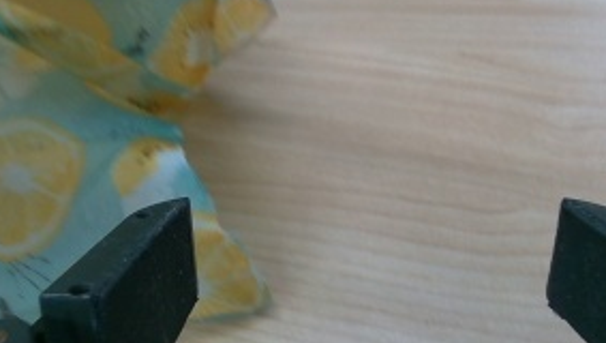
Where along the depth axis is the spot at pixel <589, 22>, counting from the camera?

From the lens, the spot at pixel <589, 22> is about 234 mm away.

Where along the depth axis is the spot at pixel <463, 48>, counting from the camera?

From the lens, the spot at pixel <463, 48> is about 238 mm away.

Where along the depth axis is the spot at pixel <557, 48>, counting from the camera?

From the lens, the spot at pixel <557, 48> is about 226 mm away.

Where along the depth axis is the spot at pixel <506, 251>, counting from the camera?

From the lens, the spot at pixel <506, 251> is about 162 mm away.

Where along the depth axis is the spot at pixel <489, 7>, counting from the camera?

From the lens, the spot at pixel <489, 7> is about 257 mm away.

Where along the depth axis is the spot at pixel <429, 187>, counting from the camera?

From the lens, the spot at pixel <429, 187> is about 186 mm away.

